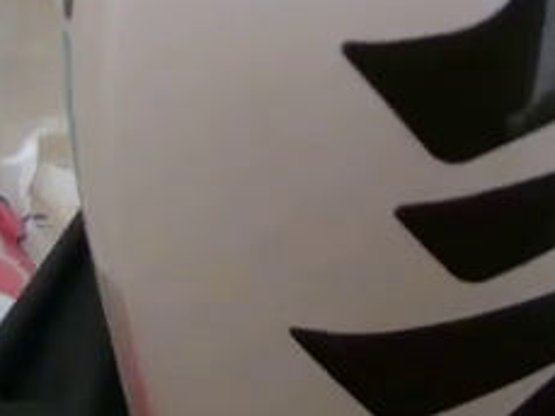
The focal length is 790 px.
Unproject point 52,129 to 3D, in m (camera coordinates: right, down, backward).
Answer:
(-0.106, -0.037, -0.376)

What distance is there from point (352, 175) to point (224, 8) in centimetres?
1.5

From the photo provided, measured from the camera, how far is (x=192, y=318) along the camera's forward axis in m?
0.068

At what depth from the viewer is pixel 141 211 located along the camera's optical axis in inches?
2.57

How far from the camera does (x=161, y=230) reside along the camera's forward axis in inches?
2.56

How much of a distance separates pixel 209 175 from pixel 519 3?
0.026 metres

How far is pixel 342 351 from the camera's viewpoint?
65 mm

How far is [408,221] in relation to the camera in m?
0.059

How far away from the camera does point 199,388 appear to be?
7.2 cm

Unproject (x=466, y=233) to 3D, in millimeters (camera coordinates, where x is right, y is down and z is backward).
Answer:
(14, 2, -60)

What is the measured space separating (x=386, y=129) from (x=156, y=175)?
0.73 inches

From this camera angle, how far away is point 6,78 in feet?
1.207

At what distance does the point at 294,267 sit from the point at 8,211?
0.289 metres

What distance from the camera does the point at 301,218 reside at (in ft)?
0.198

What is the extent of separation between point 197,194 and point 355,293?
0.015 meters

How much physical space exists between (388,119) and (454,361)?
0.022 m

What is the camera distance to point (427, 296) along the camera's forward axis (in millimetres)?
62

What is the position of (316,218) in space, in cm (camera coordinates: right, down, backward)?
(0.3, 0.1, -6.0)
